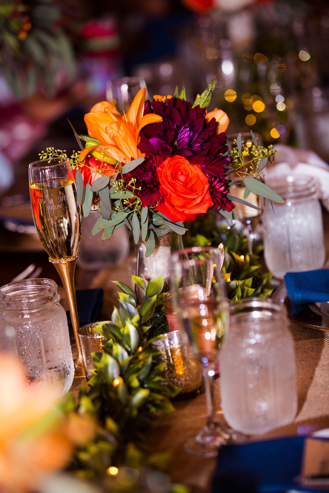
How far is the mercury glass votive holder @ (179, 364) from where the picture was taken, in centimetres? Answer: 74.8
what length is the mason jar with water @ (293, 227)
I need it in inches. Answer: 5.2
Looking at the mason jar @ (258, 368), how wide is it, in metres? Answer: 0.070
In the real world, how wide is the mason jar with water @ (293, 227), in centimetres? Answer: 8.1
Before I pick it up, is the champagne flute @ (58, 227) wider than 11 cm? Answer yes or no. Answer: No.
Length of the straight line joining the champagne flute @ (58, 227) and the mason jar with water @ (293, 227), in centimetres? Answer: 34.9
